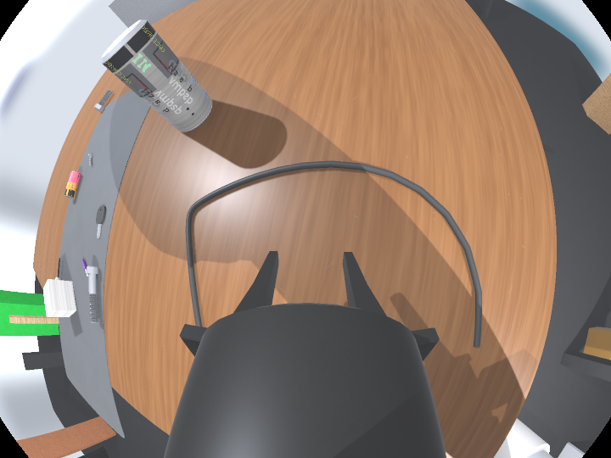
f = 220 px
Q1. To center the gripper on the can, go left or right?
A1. Left.

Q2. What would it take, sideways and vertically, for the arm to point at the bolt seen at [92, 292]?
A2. Left 11.1in, down 3.9in.

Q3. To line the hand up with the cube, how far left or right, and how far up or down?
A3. Left 15.5in, down 5.0in.

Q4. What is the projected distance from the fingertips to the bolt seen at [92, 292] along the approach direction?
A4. 1.0in.

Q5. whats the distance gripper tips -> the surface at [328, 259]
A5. 1.9in.

